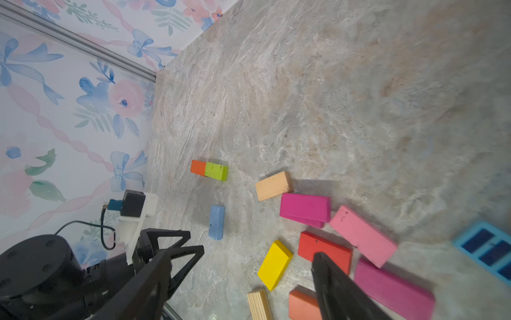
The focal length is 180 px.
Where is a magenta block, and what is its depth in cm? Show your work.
Location: (405, 298)
Opposite edges: (386, 306), (400, 278)
Span in pixels = √((400 - 386)² + (306 - 278)²) = 31 px
Physical span ≈ 3.1 cm
Depth = focal length × physical span / span in pixels = 180 × 3.1 / 31 = 18.0 cm
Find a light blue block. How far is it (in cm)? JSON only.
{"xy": [217, 214], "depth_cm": 36.4}
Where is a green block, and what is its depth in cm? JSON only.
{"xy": [215, 171], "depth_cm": 38.2}
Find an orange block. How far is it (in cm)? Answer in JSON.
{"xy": [197, 169], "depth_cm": 42.7}
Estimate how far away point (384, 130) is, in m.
0.211
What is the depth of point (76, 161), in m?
0.596
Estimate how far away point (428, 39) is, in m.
0.195
